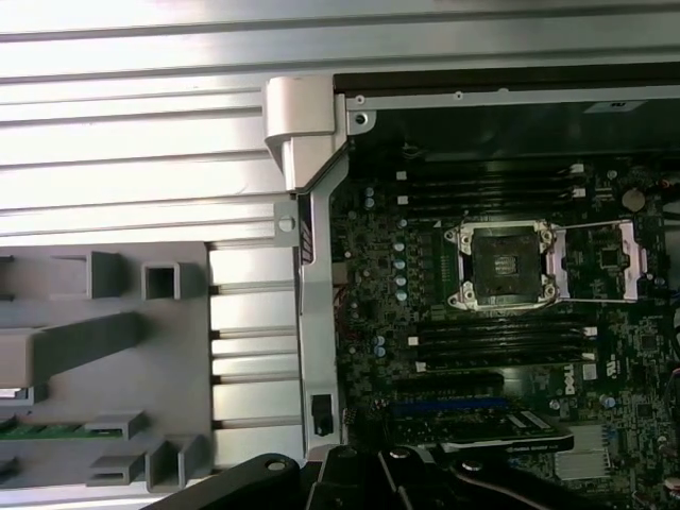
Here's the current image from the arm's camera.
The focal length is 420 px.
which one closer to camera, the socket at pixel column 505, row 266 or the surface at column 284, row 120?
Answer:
The surface at column 284, row 120
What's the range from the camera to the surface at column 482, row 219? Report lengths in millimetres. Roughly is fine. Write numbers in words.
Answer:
Three hundred fifty-eight millimetres
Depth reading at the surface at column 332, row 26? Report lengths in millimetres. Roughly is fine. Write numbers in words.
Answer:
Three hundred eighty millimetres
